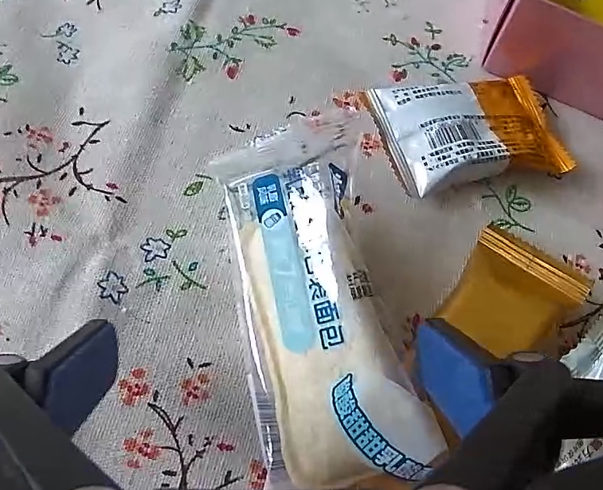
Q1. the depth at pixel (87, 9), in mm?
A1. Roughly 227 mm.

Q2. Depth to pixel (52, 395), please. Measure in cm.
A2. Roughly 10.5 cm.

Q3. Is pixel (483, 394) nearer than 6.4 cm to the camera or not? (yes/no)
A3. No.

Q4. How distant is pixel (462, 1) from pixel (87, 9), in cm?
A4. Roughly 17.2 cm.

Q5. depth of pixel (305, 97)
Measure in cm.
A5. Roughly 21.7 cm.

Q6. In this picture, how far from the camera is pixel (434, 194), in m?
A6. Roughly 0.205 m.

